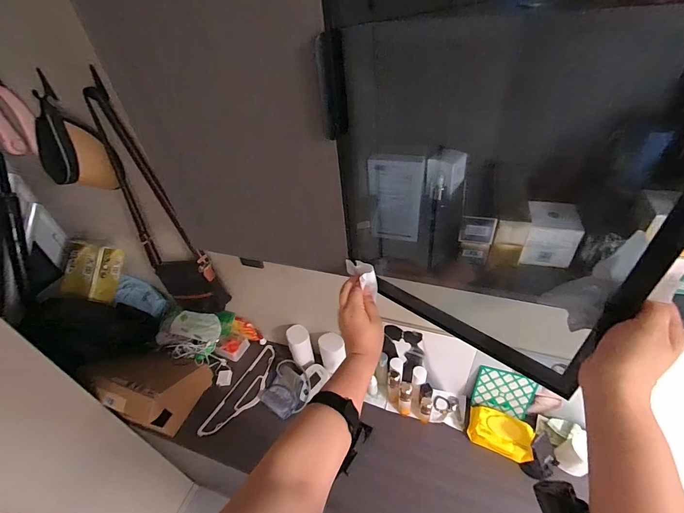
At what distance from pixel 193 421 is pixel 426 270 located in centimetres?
115.6

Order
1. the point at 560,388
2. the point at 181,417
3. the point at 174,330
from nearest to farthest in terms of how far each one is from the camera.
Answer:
the point at 560,388 < the point at 181,417 < the point at 174,330

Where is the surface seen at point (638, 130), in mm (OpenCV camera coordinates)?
(476, -202, 537)

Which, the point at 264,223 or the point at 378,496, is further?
the point at 378,496

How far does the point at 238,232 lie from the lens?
1224 mm

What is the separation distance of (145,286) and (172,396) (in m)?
0.510

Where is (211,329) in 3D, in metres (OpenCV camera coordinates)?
(-0.565, 0.318, 1.445)

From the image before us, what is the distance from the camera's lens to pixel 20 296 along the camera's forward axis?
1.327 m

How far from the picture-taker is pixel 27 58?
0.944m

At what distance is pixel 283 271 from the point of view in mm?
1485

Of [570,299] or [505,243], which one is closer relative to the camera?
[570,299]

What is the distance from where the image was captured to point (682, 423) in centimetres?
141.3

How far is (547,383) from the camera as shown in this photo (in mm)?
437

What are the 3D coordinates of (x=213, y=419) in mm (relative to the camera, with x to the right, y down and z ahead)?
(-503, 636, 1306)

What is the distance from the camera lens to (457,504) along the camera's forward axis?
140.3 centimetres

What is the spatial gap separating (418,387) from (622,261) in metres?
0.987

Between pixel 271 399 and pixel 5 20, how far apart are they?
135.5cm

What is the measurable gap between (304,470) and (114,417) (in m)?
1.166

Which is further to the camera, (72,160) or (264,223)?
(264,223)

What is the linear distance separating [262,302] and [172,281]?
37.2 centimetres

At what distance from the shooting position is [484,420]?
1.117m

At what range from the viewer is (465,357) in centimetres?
129.7

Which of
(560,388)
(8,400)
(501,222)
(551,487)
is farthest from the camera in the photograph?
(8,400)
